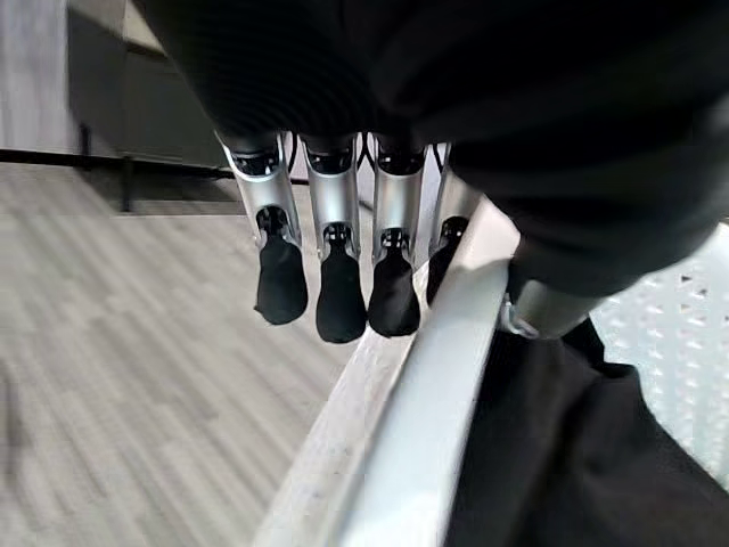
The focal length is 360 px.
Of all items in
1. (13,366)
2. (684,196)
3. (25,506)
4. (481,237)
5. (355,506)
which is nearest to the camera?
(684,196)

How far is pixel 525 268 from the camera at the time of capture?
101 mm

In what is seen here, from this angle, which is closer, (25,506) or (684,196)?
(684,196)

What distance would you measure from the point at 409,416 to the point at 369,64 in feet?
0.243

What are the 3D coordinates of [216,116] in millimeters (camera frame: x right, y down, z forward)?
(-38, -43, 86)

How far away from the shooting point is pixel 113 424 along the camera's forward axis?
797 mm

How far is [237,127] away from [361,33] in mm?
42

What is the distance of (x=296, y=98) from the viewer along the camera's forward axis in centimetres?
7.8

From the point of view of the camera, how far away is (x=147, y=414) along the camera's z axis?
0.836m

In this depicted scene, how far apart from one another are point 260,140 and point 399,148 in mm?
42

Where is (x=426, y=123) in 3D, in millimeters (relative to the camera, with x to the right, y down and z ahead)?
(11, -35, 73)

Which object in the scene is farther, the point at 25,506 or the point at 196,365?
the point at 196,365

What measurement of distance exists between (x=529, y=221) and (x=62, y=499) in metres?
0.926

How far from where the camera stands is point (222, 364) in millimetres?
1018

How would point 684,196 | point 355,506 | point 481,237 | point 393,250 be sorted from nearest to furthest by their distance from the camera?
point 684,196, point 355,506, point 481,237, point 393,250

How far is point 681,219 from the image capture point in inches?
2.68

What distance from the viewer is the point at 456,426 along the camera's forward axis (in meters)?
0.084

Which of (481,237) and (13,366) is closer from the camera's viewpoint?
(481,237)

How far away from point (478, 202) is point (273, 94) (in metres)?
0.069

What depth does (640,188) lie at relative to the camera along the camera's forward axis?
64 mm

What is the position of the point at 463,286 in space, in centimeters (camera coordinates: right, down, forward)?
(2.6, -0.2, 10.3)

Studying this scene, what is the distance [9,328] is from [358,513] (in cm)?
133.8

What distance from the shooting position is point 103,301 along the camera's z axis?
116.5cm
